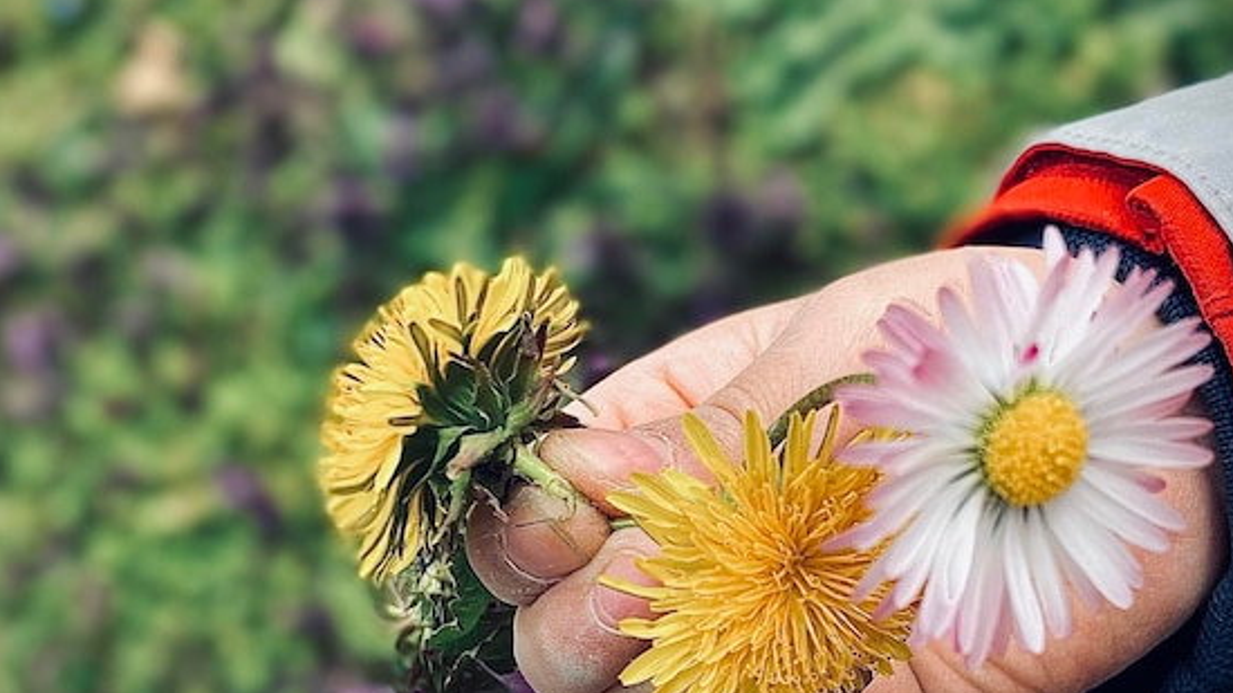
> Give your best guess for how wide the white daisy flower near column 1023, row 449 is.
about 42 millimeters
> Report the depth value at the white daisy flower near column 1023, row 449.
about 217 millimeters
